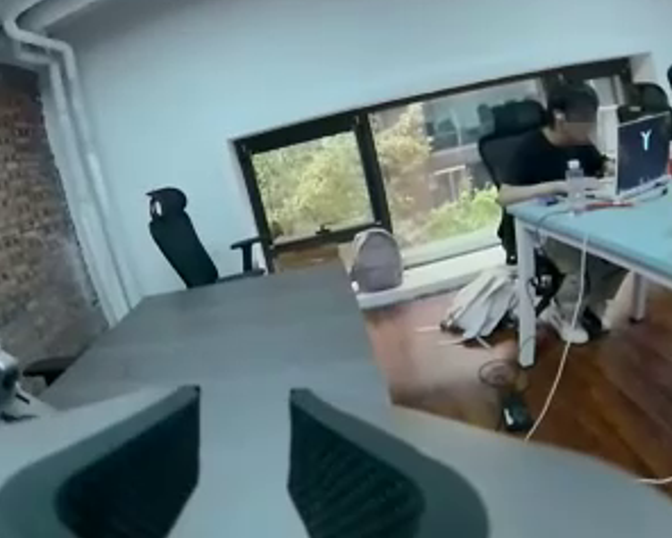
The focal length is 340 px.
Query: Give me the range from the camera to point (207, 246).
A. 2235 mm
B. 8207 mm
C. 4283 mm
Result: A
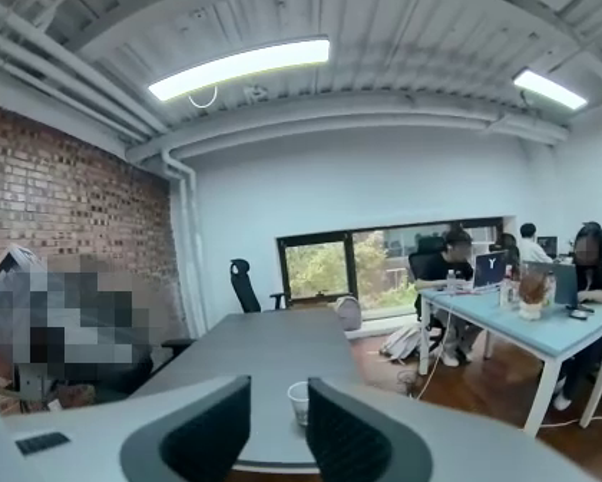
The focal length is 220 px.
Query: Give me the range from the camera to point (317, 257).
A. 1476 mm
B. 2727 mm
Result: B
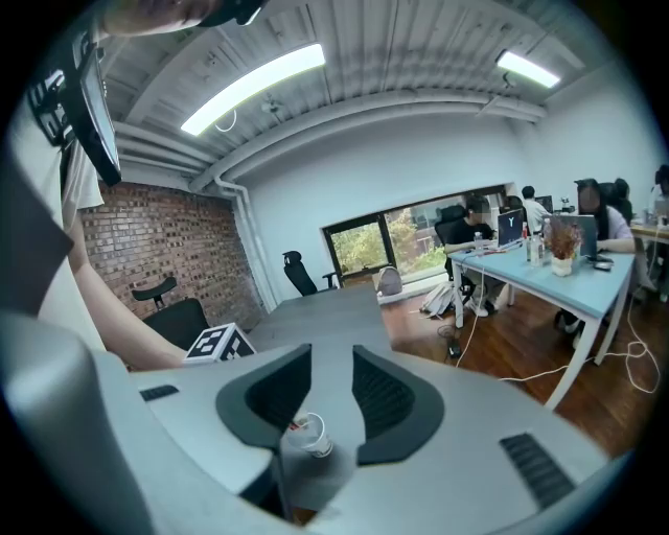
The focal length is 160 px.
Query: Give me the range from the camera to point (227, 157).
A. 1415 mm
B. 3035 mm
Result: A
